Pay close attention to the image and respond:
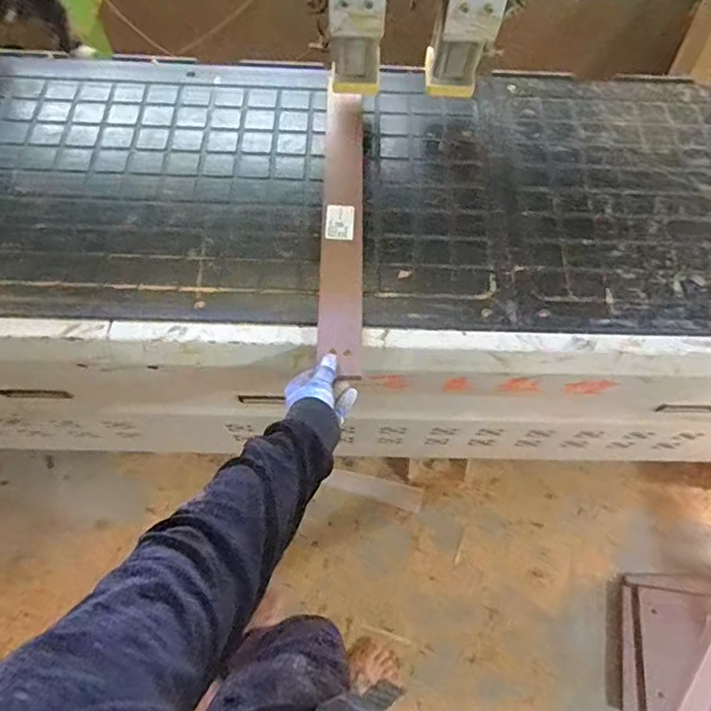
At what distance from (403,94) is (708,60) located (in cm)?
141.9

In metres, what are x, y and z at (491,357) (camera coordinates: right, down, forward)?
(0.197, 0.002, 0.779)

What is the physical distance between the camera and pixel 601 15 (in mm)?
1764

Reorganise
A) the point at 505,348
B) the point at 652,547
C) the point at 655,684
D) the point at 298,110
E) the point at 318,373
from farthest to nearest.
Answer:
1. the point at 652,547
2. the point at 655,684
3. the point at 298,110
4. the point at 505,348
5. the point at 318,373

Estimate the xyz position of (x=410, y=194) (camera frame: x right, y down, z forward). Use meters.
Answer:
(0.087, -0.257, 0.853)

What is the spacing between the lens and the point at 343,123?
916 millimetres

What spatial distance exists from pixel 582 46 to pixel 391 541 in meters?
1.77

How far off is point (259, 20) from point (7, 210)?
1439 millimetres

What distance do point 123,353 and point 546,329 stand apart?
1.998 feet

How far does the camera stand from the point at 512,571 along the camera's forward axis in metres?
1.40

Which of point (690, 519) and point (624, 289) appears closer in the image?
point (624, 289)

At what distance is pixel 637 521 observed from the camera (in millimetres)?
1445

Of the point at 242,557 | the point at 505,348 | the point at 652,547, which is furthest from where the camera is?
the point at 652,547

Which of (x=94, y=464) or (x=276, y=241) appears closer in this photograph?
(x=276, y=241)

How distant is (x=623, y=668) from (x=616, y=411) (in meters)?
0.76

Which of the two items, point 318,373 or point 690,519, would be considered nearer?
point 318,373

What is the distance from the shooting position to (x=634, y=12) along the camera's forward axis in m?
1.73

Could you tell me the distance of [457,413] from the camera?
983 millimetres

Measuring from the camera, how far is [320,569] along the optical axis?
1414mm

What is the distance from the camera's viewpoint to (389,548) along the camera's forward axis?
56.39 inches

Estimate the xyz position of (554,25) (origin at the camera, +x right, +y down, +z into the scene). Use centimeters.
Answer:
(69.3, -115.1, 183.5)

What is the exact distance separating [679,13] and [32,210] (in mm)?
1966

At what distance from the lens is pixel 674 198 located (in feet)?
2.88
